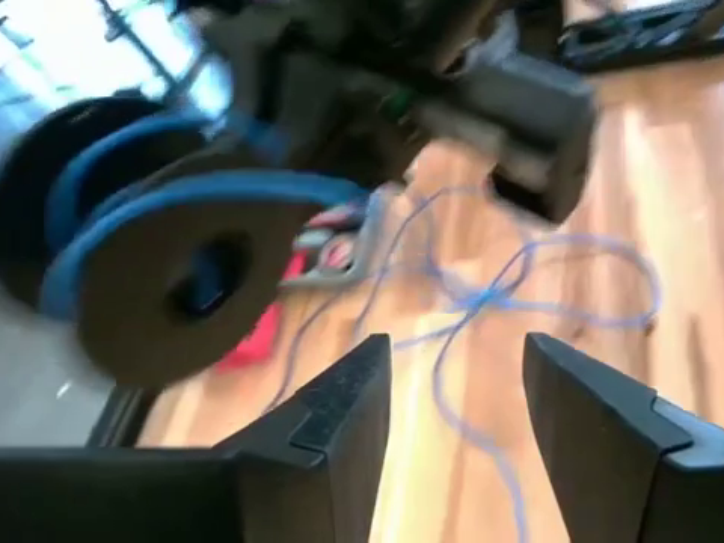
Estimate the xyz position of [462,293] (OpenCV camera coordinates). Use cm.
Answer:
(8.8, 1.9, 42.1)

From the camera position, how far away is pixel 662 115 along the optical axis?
0.433m

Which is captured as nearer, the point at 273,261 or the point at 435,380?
the point at 273,261

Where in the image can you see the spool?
(171, 227)

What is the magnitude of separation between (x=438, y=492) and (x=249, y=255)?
0.825ft

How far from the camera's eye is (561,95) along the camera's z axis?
13.2cm

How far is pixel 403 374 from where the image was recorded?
0.402m

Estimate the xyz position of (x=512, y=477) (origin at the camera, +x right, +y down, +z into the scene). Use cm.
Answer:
(10.3, 14.1, 32.4)

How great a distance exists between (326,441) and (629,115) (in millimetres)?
500

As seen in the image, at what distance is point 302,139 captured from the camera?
0.170 m

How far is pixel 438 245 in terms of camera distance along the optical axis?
1.513ft

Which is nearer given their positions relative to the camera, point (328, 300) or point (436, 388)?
point (436, 388)

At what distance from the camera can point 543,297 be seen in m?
0.385

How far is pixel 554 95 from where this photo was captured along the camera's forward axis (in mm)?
133

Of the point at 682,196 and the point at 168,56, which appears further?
the point at 168,56

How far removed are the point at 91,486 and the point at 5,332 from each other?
2778 millimetres

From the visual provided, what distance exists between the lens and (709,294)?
32.9 centimetres

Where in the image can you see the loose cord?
[504, 294]

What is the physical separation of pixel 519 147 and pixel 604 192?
326mm
